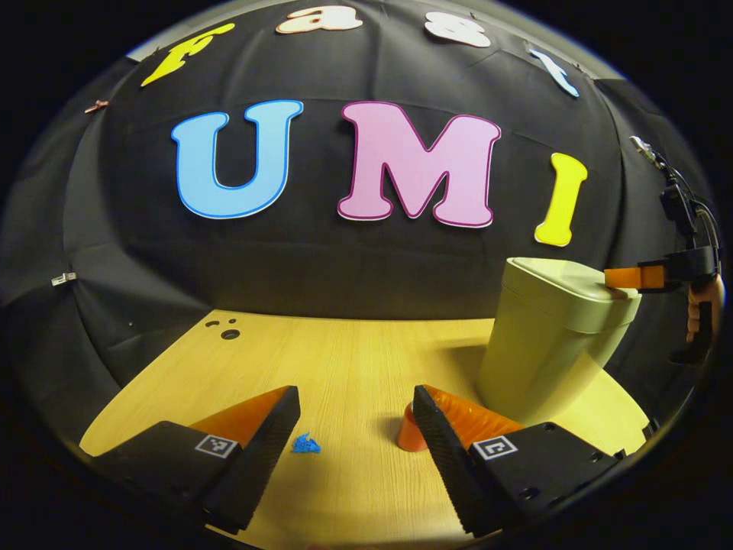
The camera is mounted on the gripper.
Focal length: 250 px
The photo places the spot at pixel x=415, y=444 at a depth of 9.9 inches.
The estimated depth of the spot at pixel x=310, y=278 from the camera is 23.4 inches.
Straight-line distance, the spot at pixel x=562, y=323 to the spot at pixel x=415, y=444: 10.1 inches.
